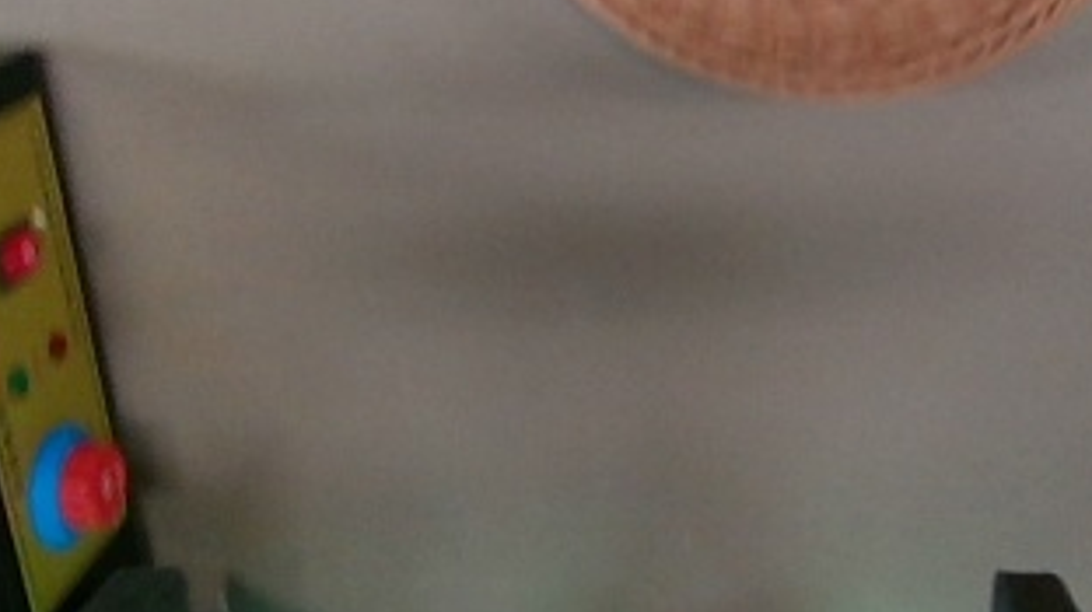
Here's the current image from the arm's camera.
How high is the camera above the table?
It's 61.2 cm up.

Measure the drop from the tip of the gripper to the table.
The tips are 47.6 cm up.

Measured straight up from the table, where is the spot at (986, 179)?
Its height is 0.0 cm.

